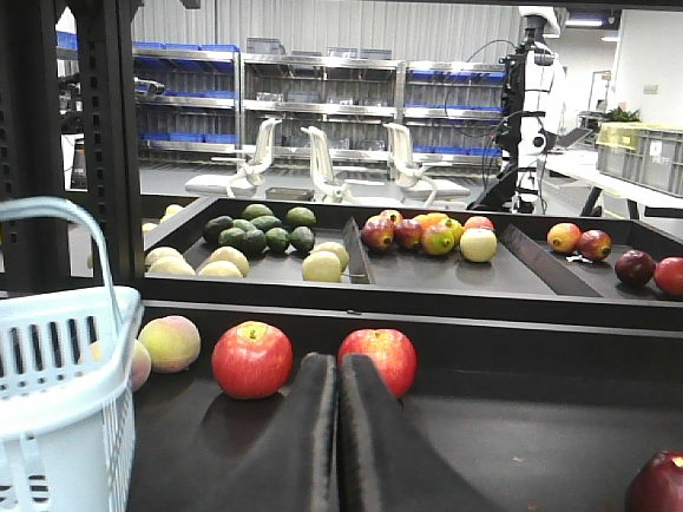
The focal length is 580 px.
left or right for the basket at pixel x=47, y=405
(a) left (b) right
a
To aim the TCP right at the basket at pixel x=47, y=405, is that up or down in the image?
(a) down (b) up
a
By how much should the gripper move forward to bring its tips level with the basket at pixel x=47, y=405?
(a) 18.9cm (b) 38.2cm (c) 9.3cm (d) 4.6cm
a
